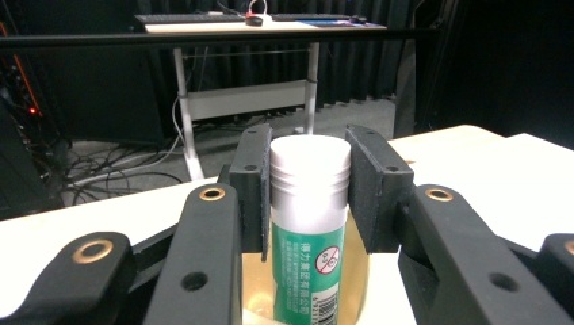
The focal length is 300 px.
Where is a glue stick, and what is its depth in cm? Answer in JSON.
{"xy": [309, 157], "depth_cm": 7.9}
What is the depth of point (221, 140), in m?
1.913
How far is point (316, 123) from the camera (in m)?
2.121
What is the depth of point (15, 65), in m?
1.372
